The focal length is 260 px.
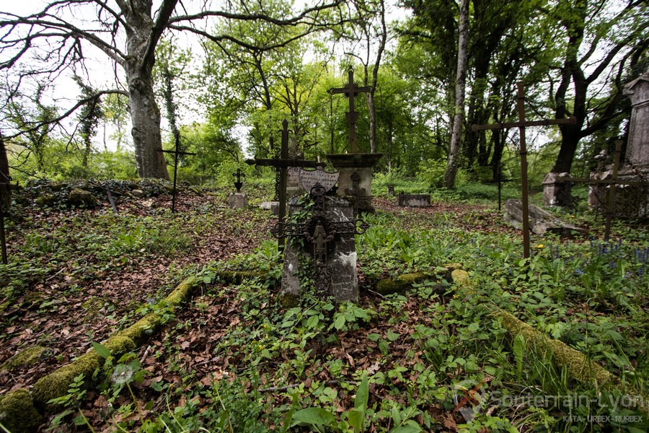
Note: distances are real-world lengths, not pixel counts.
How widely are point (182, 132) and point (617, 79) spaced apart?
26.6 meters

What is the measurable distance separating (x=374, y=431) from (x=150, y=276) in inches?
157

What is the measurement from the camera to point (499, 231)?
19.0 ft

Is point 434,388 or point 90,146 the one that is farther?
point 90,146

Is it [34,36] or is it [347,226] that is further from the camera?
[34,36]

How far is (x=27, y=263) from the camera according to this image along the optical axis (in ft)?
12.7

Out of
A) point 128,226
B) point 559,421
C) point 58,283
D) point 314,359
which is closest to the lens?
point 559,421

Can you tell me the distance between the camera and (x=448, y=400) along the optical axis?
1.73m

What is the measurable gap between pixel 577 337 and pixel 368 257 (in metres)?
2.32

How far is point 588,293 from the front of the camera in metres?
2.55

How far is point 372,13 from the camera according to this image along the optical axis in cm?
995

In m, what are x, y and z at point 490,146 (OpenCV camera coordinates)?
(11.59, -4.85, 17.94)

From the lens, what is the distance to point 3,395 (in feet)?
5.64

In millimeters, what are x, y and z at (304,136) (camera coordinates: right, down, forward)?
(-1424, -5774, 18469)

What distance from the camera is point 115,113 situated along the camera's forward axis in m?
13.4

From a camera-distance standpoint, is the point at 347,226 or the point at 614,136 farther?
the point at 614,136

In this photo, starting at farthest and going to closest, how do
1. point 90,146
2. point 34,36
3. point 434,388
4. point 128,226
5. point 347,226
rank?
1. point 90,146
2. point 34,36
3. point 128,226
4. point 347,226
5. point 434,388

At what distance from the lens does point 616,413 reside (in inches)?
50.4

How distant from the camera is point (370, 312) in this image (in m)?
2.71

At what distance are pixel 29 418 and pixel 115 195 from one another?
24.1ft

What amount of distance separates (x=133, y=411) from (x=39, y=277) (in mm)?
3352

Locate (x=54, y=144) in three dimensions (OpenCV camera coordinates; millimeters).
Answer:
(-10181, -2705, 9695)

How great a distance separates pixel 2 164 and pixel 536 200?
663 inches
